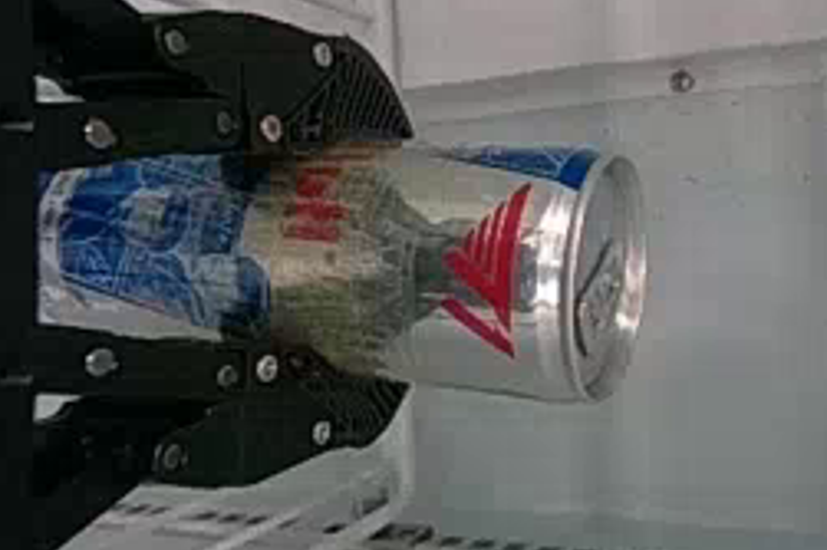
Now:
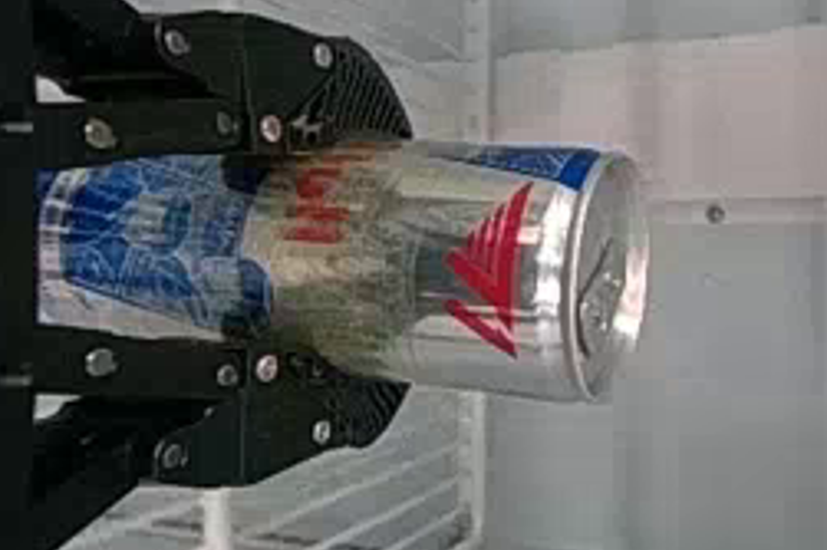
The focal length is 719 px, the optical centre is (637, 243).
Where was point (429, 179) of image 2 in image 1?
moved
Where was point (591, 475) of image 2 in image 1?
[544, 420]
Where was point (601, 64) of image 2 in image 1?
out of view
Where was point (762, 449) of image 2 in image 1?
[754, 376]
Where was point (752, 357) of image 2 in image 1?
[737, 261]
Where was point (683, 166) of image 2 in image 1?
[639, 18]
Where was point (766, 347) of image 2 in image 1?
[754, 247]
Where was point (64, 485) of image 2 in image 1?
on the gripper
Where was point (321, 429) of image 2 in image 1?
on the gripper
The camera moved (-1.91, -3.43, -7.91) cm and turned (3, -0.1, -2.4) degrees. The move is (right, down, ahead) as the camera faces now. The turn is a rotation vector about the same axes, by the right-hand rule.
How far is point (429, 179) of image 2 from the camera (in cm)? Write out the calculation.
Match in image 1: it moved, so can't triangulate
Depth by eye ≈ 13.9 cm
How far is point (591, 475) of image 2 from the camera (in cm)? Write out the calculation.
Match in image 1: (544, 420)
Lens distortion: small
With the camera's turn undone = (544, 420) rotated by (-3, 0.1, 2.4) degrees = (536, 456)
Disparity in x = 536 - 591 = -55 px
Pixels from centre = 536 - 637 = -101 px
Depth = (focal length · move right - pixels from centre · move ahead) / disparity = (719 · (-1.91) - (-101) · (-7.91)) / (-55) = (-1373.29 - 798.91) / (-55) = -2172.2 / (-55) = 39.5 cm
